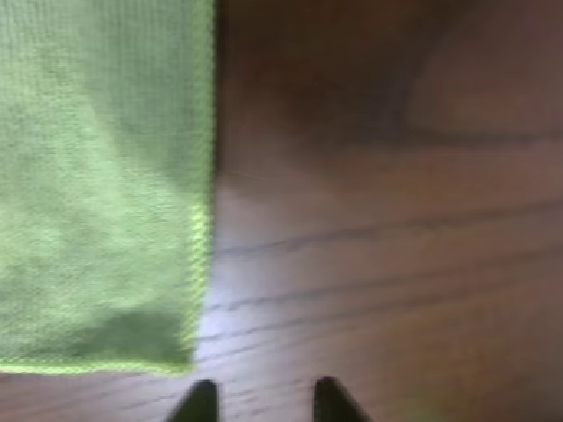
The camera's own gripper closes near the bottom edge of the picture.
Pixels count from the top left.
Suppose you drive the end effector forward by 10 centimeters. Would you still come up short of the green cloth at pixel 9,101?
nope
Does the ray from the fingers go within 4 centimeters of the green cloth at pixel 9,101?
nope
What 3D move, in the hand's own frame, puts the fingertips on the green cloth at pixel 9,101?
left 6.7 centimeters, then up 5.4 centimeters, then forward 5.6 centimeters
